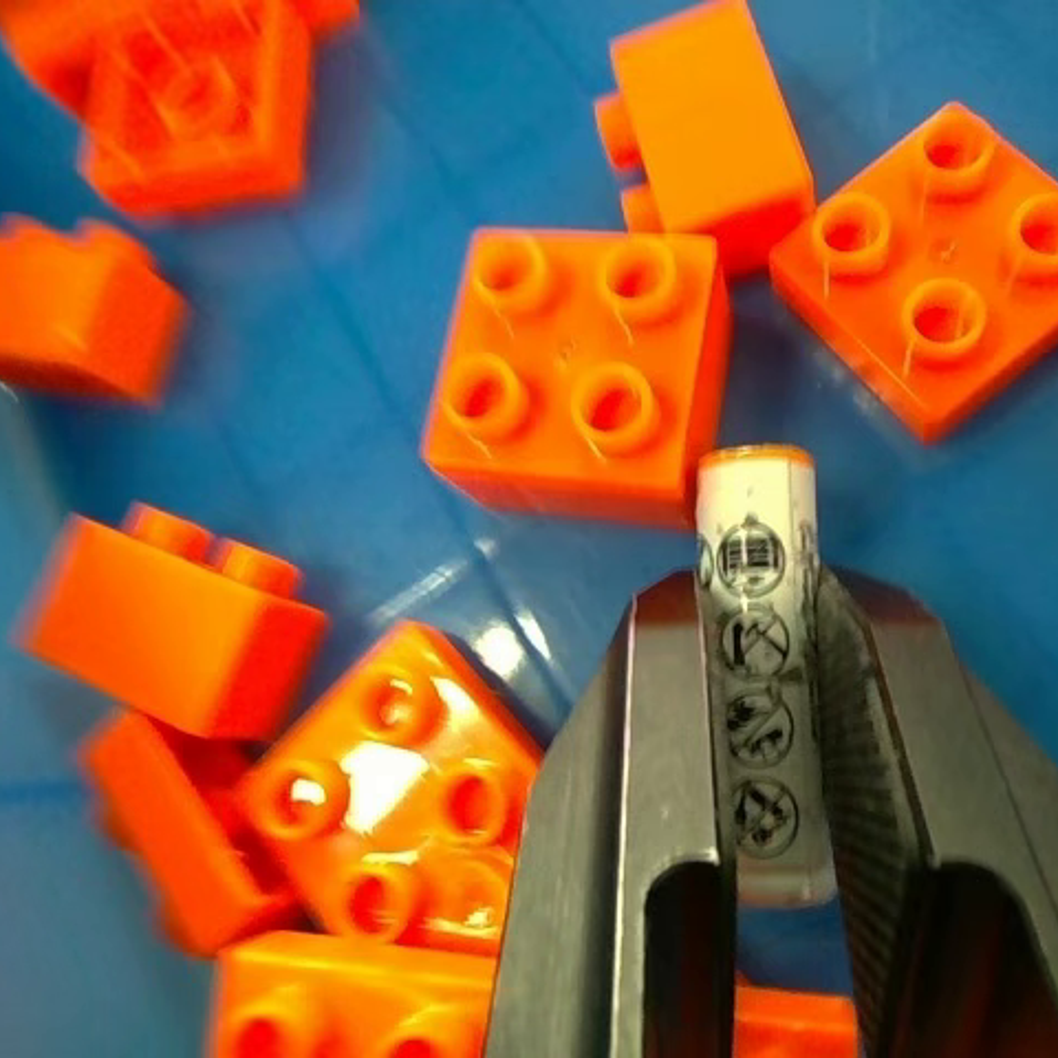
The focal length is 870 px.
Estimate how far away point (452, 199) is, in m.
0.138
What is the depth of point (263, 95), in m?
0.137
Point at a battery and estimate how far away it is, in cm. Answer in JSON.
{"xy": [757, 505], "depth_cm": 9.5}
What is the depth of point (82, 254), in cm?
12.8
